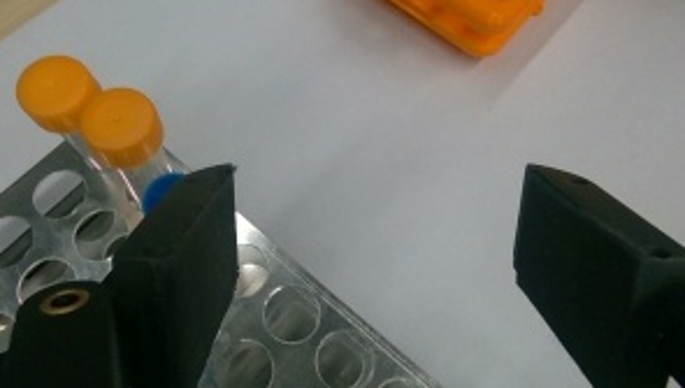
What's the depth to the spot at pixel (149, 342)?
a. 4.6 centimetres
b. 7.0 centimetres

b. 7.0 centimetres

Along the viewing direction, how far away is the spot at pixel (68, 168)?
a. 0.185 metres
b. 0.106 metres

a. 0.185 metres

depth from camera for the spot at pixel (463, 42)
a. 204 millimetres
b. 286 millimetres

b. 286 millimetres

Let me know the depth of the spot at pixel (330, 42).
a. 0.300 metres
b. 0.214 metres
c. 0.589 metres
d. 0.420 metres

a. 0.300 metres

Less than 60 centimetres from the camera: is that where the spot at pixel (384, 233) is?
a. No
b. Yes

b. Yes

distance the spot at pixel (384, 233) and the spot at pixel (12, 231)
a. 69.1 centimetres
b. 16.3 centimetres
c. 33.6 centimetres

b. 16.3 centimetres

